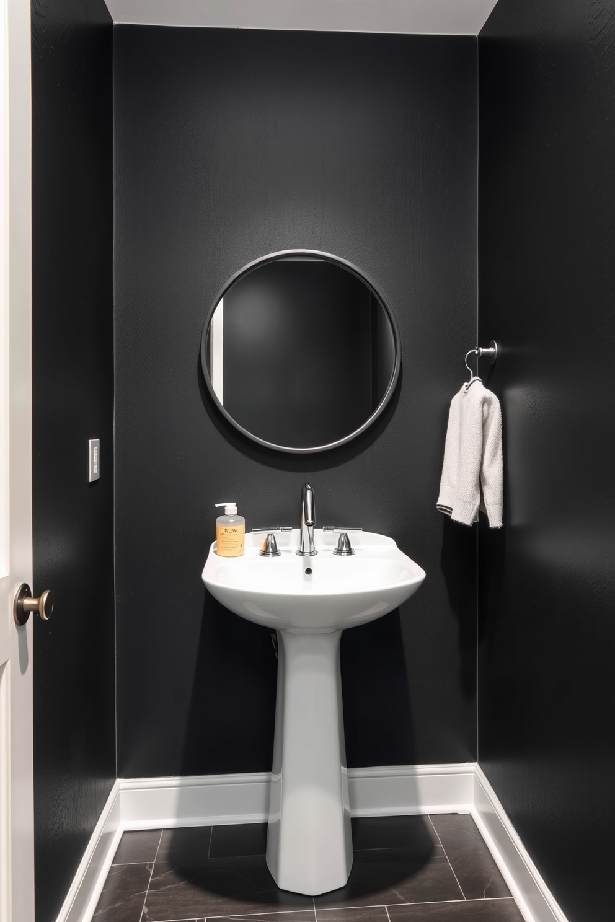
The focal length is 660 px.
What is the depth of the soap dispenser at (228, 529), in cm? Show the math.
Edge pixels: (229, 502), (231, 556)
True size ≈ 15.3 cm
Size in the image = √((231 - 229)² + (556 - 502)²) = 54 px
Distance from the camera = focal length · true size / size in the image = 660 · 15.3 / 54 = 187.0 cm
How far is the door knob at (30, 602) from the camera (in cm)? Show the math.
Edge pixels: (23, 583), (23, 625)
True size ≈ 6.3 cm
Size in the image = 625 - 583 = 42 px
Distance from the camera = focal length · true size / size in the image = 660 · 6.3 / 42 = 99.0 cm
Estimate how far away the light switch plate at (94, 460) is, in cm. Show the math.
Edge pixels: (94, 438), (94, 481)
True size ≈ 11.3 cm
Size in the image = 481 - 438 = 43 px
Distance from the camera = focal length · true size / size in the image = 660 · 11.3 / 43 = 173.4 cm
